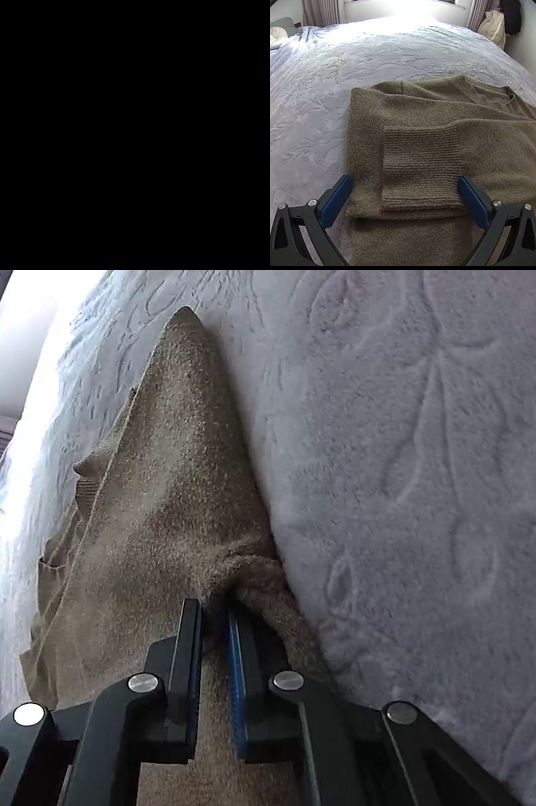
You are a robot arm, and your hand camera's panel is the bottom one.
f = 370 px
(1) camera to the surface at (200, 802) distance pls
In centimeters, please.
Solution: 10.7 centimeters
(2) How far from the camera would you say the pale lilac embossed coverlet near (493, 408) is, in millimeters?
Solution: 60 millimeters
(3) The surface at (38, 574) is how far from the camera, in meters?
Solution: 0.331 meters
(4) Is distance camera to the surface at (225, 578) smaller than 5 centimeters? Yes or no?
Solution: No
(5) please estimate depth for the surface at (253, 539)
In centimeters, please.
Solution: 11.3 centimeters
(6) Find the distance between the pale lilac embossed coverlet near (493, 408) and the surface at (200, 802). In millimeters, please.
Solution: 144 millimeters
